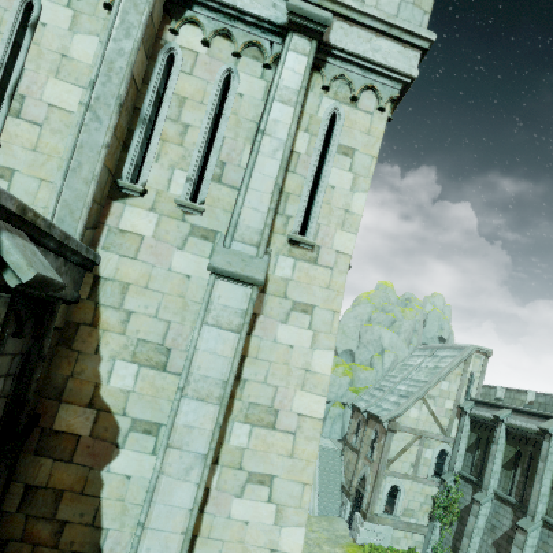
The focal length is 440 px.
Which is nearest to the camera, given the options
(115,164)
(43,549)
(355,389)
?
(43,549)

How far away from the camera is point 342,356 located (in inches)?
1752

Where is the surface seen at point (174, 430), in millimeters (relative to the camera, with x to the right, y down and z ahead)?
(-1483, 2293, 6355)

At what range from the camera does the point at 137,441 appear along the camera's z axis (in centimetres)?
673

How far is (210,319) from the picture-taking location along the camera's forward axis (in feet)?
22.3

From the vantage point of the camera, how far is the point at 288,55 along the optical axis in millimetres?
7932

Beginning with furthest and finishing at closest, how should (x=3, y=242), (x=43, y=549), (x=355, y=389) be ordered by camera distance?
(x=355, y=389), (x=43, y=549), (x=3, y=242)

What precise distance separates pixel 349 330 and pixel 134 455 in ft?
132

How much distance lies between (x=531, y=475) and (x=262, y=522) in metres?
18.0

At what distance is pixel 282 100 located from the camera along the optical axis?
779 centimetres

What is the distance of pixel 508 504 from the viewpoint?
63.4 ft

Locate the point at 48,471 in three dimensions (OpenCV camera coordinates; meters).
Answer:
(-3.37, 2.93, 6.51)

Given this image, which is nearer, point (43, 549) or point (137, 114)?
point (43, 549)

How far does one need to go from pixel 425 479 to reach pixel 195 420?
23446 millimetres

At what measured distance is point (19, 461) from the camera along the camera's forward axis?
6507 mm

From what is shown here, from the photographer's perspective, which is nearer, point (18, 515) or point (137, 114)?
point (18, 515)

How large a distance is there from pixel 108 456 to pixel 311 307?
13.0ft

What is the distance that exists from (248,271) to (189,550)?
4.42m

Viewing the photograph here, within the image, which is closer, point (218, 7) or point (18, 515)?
point (18, 515)

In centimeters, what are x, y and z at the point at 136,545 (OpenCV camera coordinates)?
(-197, 380, 590)

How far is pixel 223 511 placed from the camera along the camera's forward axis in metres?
6.58

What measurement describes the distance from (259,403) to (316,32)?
247 inches

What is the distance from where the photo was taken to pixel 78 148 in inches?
280
